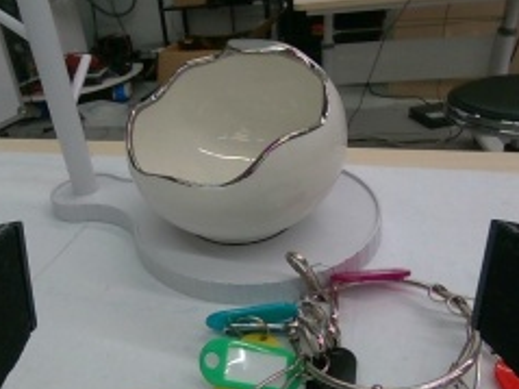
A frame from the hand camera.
How wide must the gripper open to fit around the white eggshell-shaped bowl near column 235, row 146 in m? -> 0.122 m
From where this photo was taken, how far away is the white eggshell-shaped bowl near column 235, row 146 in m? -> 0.336 m
